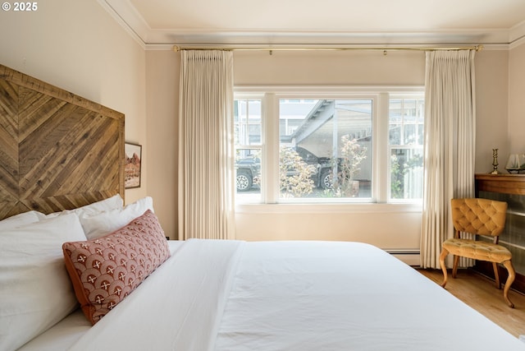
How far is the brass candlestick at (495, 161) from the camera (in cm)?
278.5
